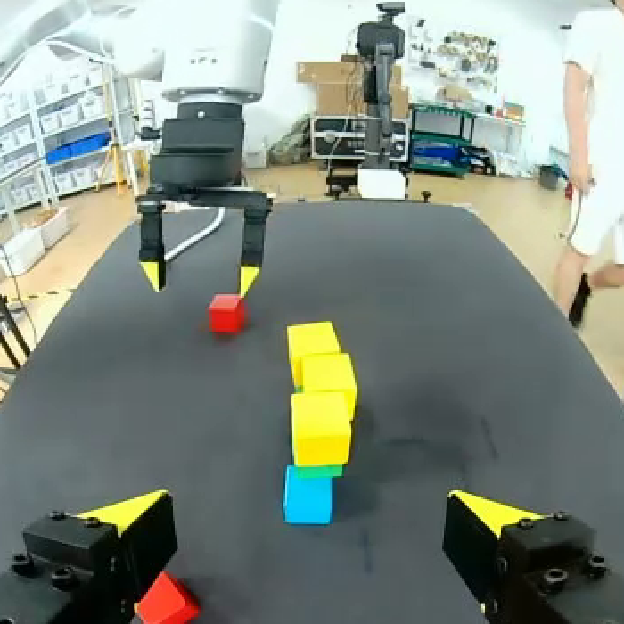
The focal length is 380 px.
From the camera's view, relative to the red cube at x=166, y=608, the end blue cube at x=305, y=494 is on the right.
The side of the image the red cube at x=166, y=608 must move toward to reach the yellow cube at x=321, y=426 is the right.
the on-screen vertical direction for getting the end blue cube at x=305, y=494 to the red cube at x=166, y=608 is down
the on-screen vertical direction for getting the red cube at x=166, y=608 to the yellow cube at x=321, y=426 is up
